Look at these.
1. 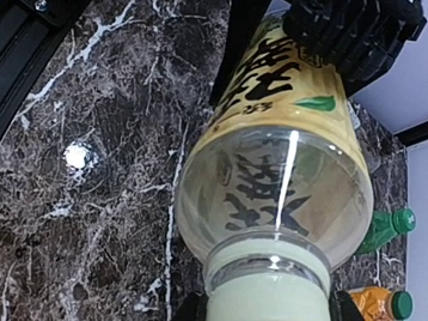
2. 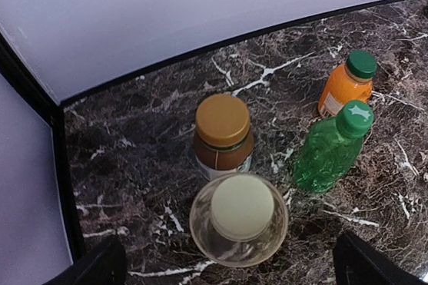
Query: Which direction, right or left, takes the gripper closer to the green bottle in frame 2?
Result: right
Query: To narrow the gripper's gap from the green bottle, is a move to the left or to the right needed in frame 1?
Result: right
